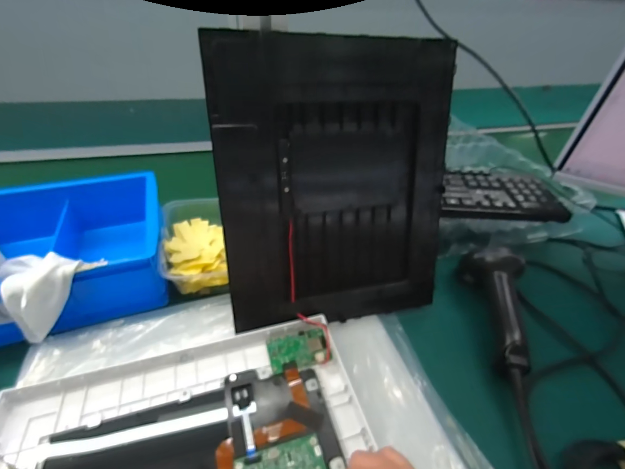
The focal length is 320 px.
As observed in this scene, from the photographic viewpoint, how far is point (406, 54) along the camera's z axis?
30.6 centimetres

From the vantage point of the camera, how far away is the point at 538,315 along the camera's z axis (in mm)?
399

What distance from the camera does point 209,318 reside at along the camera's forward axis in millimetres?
368

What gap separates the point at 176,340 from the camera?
34.9 centimetres

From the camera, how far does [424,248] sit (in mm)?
379

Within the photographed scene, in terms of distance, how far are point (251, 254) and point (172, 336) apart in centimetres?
13.4

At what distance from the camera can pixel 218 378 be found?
316 millimetres

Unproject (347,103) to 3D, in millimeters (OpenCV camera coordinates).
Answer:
(34, -125, 307)

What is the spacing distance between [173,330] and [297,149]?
237 mm

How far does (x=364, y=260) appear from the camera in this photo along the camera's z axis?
1.202 ft

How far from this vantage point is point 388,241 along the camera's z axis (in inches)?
14.45

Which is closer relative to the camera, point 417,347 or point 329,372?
point 329,372

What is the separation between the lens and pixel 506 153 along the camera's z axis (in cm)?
65.0

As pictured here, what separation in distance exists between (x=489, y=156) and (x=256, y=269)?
1.960 ft

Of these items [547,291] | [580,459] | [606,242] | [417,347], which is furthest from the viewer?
[606,242]

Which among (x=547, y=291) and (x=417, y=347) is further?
(x=547, y=291)

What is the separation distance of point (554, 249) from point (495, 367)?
26.4 cm

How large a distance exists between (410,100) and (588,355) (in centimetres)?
34.0

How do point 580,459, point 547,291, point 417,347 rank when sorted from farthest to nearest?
point 547,291 > point 417,347 > point 580,459

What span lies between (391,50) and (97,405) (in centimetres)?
42.5

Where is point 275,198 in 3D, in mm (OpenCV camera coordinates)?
(-35, -35, 309)

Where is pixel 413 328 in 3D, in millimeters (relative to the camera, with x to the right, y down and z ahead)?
(127, 119, 406)

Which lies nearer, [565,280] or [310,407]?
[310,407]
